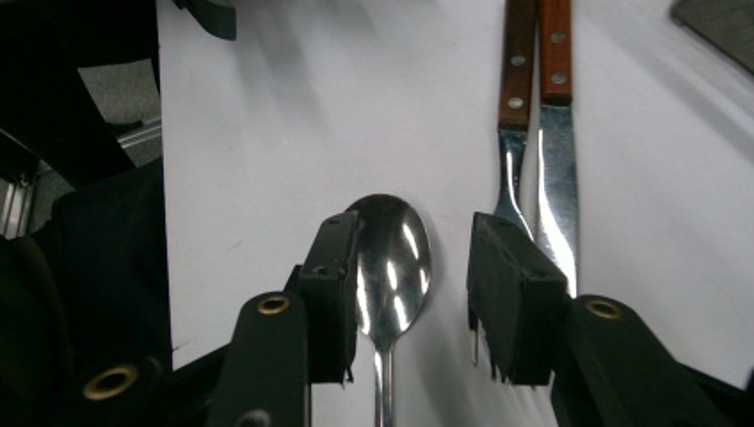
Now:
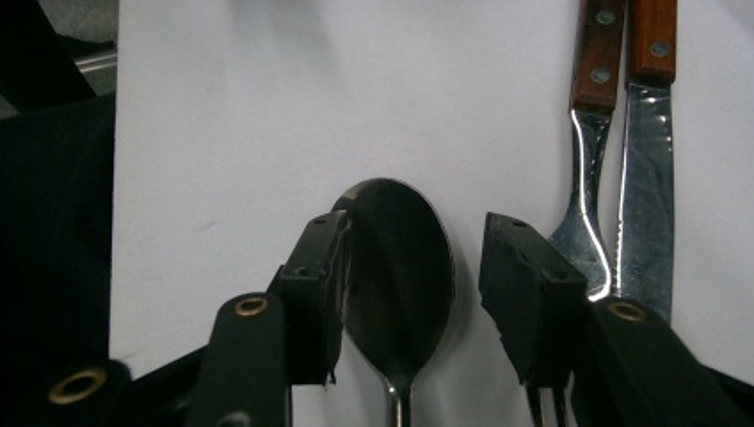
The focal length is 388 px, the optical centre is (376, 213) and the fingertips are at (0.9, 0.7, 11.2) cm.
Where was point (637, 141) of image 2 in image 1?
[549, 147]
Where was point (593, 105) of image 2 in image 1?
[512, 125]
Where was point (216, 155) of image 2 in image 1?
[238, 194]
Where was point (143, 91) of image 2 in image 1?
[182, 154]
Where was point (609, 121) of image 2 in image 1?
[526, 135]
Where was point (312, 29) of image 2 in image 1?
[303, 91]
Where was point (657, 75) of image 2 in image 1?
[559, 97]
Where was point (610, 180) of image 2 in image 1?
[529, 178]
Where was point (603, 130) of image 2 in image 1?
[522, 142]
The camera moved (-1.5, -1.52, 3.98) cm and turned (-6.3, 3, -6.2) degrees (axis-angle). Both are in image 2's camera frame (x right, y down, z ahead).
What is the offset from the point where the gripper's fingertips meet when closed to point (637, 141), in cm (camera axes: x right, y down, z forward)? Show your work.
In image 1: (549, 147)
Lens distortion: small
With the camera's turn undone = (549, 147) rotated by (6.3, -3, 6.2) degrees = (537, 122)
Disparity in x = 537 - 637 = -100 px
Pixels from centre = 537 - 376 = 161 px
Depth = (focal length * move right - pixels from centre * move ahead) / disparity = (388 * (-1.5) - 161 * 3.98) / (-100) = (-582 - 640.78) / (-100) = -1222.78 / (-100) = 12.2 cm
Right of the camera = (x - centre x) * depth / focal length = (637 - 376) * 12.2 / 388 = 8.2 cm
Down from the camera = (y - centre y) * depth / focal length = (141 - 213) * 12.2 / 388 = -2.3 cm
From the fingertips = (right, down, depth) - fingertips = (8.2, -2.3, 12.2) - (0.9, 0.7, 11.2) = (7.3, -3.0, 1.0) cm
Is that point where the fingertips would close? no
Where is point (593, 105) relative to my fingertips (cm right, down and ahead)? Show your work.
In image 1: (512, 125)
Lens distortion: small
With the camera's turn undone = (512, 125) rotated by (6.3, -3, 6.2) degrees = (504, 95)
Disparity in x = 504 - 593 = -89 px
Pixels from centre = 504 - 376 = 128 px
Depth = (focal length * move right - pixels from centre * move ahead) / disparity = (388 * (-1.5) - 128 * 3.98) / (-89) = (-582 - 509.44) / (-89) = -1091.44 / (-89) = 12.3 cm
Right of the camera = (x - centre x) * depth / focal length = (593 - 376) * 12.3 / 388 = 6.9 cm
Down from the camera = (y - centre y) * depth / focal length = (105 - 213) * 12.3 / 388 = -3.4 cm
From the fingertips = (right, down, depth) - fingertips = (6.9, -3.4, 12.3) - (0.9, 0.7, 11.2) = (6.0, -4.1, 1.1) cm
Is that point where the fingertips would close? no
